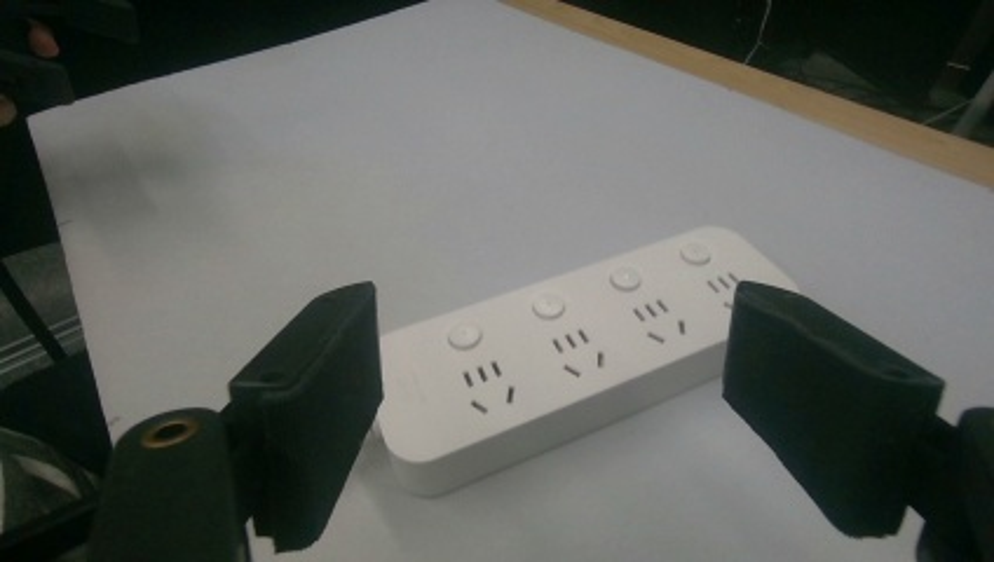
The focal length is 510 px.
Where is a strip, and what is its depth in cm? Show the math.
Pixel: (563, 352)
Edges: (560, 277), (608, 421)
Apparent size = sqrt((608 - 560)^2 + (421 - 277)^2) = 152 px
Physical size: about 7.1 cm
Distance from the camera = focal length * physical size / apparent size = 510 * 7.1 / 152 = 23.8 cm
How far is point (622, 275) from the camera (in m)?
0.250
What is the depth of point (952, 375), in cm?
24.3
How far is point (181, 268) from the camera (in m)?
0.314
